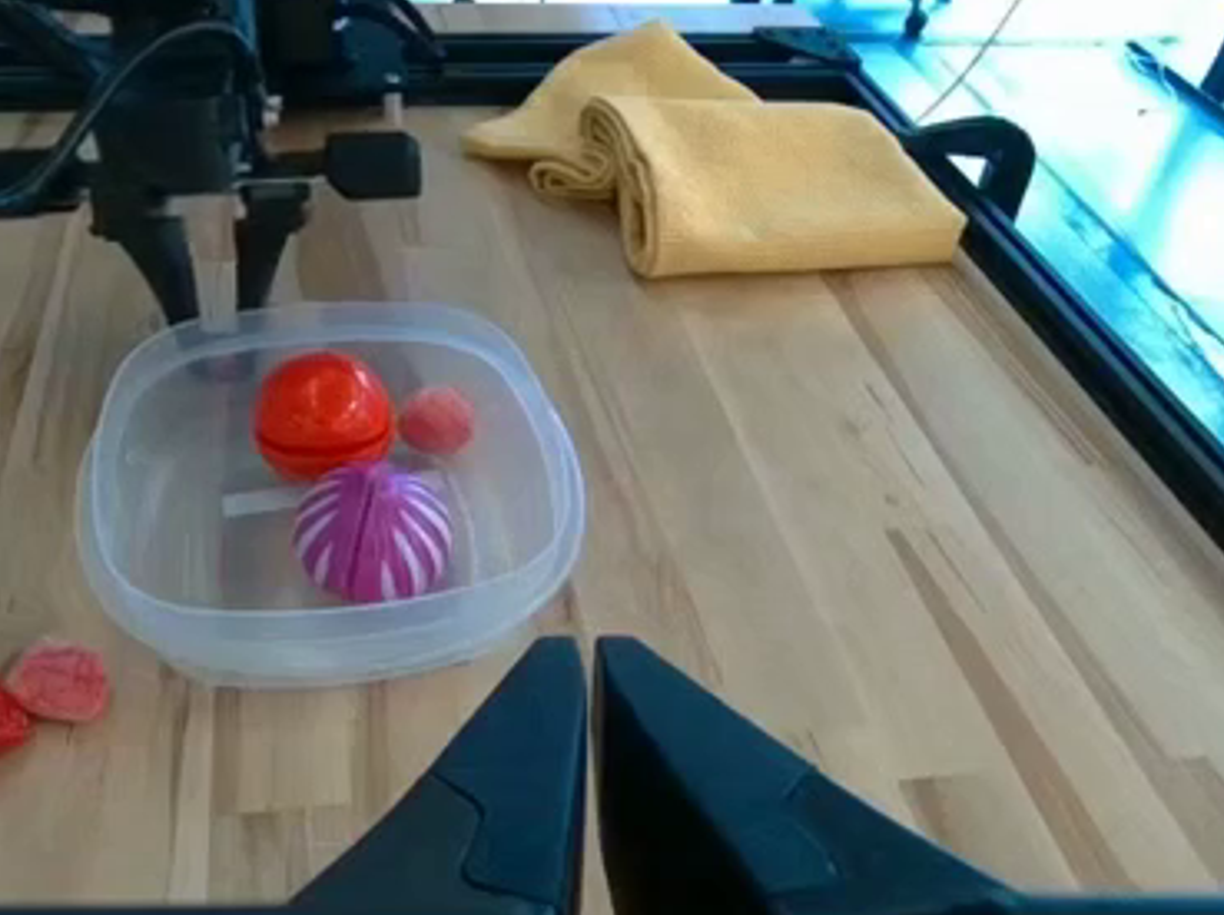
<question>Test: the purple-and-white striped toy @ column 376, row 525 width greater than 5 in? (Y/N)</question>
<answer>N</answer>
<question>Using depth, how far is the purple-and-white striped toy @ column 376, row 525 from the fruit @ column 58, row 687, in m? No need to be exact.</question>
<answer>0.12 m</answer>
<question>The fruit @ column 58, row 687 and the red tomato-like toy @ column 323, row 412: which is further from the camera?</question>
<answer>the red tomato-like toy</answer>
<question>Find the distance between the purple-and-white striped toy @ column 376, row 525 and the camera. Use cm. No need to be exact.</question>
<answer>39 cm</answer>
